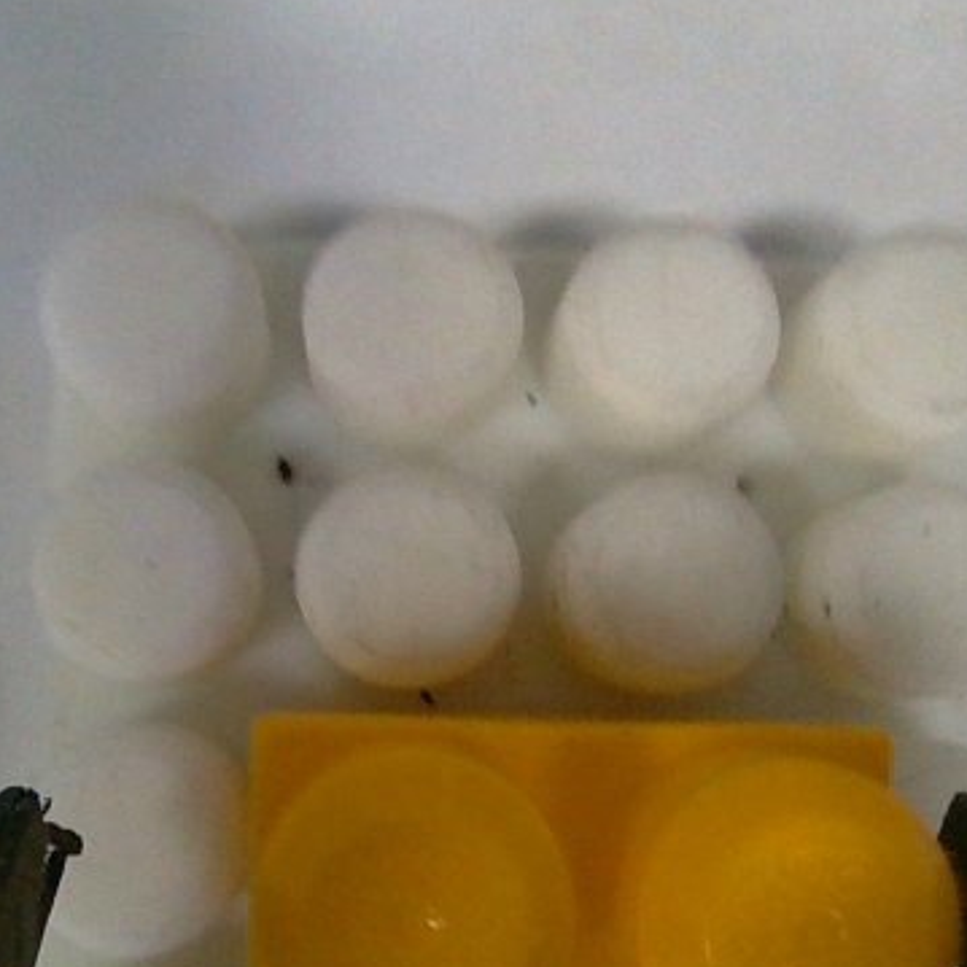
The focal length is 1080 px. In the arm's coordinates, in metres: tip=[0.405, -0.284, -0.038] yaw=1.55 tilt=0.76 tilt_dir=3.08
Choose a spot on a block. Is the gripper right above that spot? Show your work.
Block: at (593, 901)
Going straight down, the gripper lands at: (484, 827)
Offset right in the image ≈ 0.010 m
Offset up in the image ≈ -0.007 m
Image right, in the arm's axes = (cos(yaw), sin(yaw)) = (cos(1.55), sin(1.55)) = (0.021, 1.000)
Image up, in the arm's axes = (-sin(yaw), cos(yaw)) = (-1.000, 0.021)
Move = offset right × image right + offset up × image up = 0.010 × (0.021, 1.000) + (-0.007) × (-1.000, 0.021) = (0.007, 0.010) m
Target = tip + move = (0.405, -0.284) + (0.007, 0.010) = (0.412, -0.274) m
Distance to move = √(0.007² + 0.010²) = 0.012 m
Lined up (within 0.02 m)? 0.012 < 0.02, so yes
